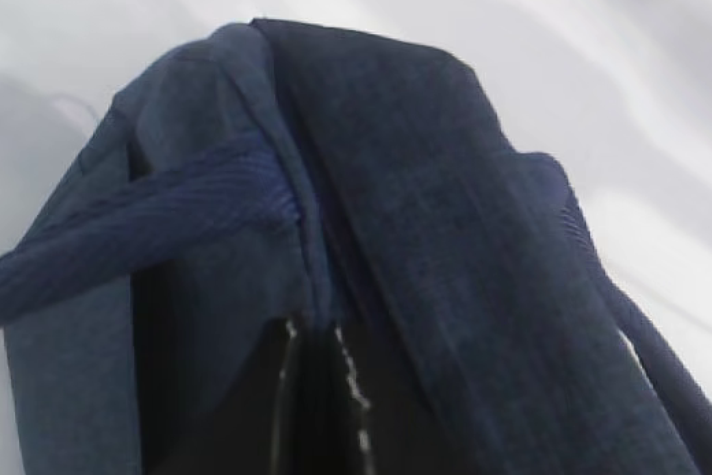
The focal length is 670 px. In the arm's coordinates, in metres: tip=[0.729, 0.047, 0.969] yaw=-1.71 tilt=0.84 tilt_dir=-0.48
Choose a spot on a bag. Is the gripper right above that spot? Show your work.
Bag: at (275, 366)
Where the gripper would land: (148, 436)
Offset right in the picture ≈ -0.011 m, after correcting for the viewing angle (in raw pixels, the point is right of the landing spot)
Offset up in the picture ≈ -0.003 m
Picture right, in the arm's axes = (cos(yaw), sin(yaw)) = (cos(-1.71), sin(-1.71)) = (-0.139, -0.990)
Picture up, in the arm's axes = (-sin(yaw), cos(yaw)) = (0.990, -0.139)
Move = offset right * picture right + offset up * picture up = -0.011 * (-0.139, -0.990) + (-0.003) * (0.990, -0.139) = (-0.001, 0.011) m
New position = tip + move = (0.729, 0.047) + (-0.001, 0.011) = (0.728, 0.058) m
Length of the move = sqrt((-0.001)^2 + 0.011^2) = 0.011 m
Lined up (within 0.02 m)? 0.011 < 0.02, so yes
